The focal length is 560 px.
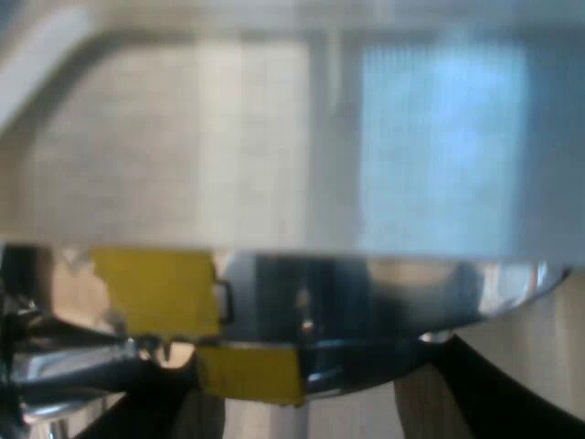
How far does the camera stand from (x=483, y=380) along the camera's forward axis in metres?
0.083
